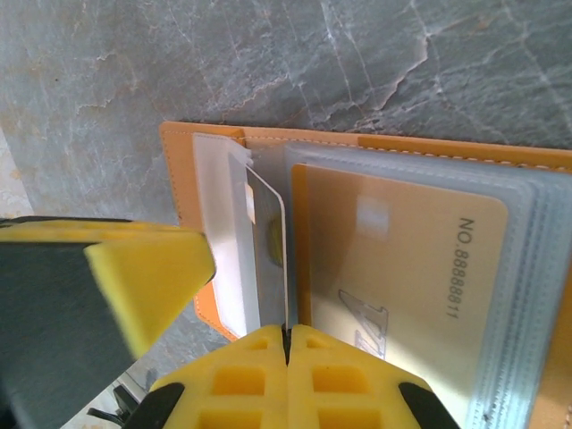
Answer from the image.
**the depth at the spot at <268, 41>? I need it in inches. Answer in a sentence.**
The spot at <268, 41> sits 4 in from the camera.

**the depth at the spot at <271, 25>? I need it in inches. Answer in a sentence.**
The spot at <271, 25> sits 4 in from the camera.

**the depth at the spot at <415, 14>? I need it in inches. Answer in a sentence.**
The spot at <415, 14> sits 3 in from the camera.

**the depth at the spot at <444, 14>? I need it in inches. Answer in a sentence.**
The spot at <444, 14> sits 3 in from the camera.

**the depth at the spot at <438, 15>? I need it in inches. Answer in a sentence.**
The spot at <438, 15> sits 3 in from the camera.

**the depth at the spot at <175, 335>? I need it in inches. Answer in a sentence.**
The spot at <175, 335> sits 10 in from the camera.

